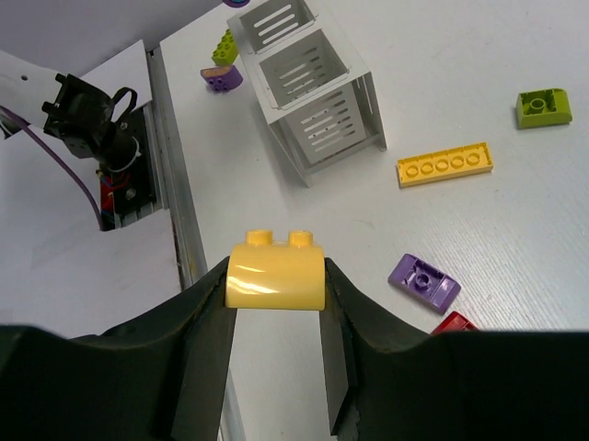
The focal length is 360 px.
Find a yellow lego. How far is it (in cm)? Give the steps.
Position in the image: (469, 160)
Endpoints: (398, 173), (489, 156)
Size in the image = sqrt((489 - 398)**2 + (173 - 156)**2) = 93 px
Physical size ~ 9.6 cm
Depth = focal length * physical size / size in the image = 360 * 9.6 / 93 = 37.2 cm
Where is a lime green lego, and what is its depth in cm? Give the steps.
Position in the image: (540, 107)
Endpoints: (541, 90), (545, 125)
Size in the image = sqrt((545 - 541)**2 + (125 - 90)**2) = 35 px
Physical size ~ 3.9 cm
Depth = focal length * physical size / size in the image = 360 * 3.9 / 35 = 40.1 cm
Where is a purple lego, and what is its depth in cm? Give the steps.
Position in the image: (418, 277)
Endpoints: (396, 266), (453, 299)
Size in the image = sqrt((453 - 396)**2 + (299 - 266)**2) = 66 px
Physical size ~ 6.1 cm
Depth = focal length * physical size / size in the image = 360 * 6.1 / 66 = 33.3 cm
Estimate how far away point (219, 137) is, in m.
0.549
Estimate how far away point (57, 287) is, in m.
0.547
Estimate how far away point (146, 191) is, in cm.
55.0
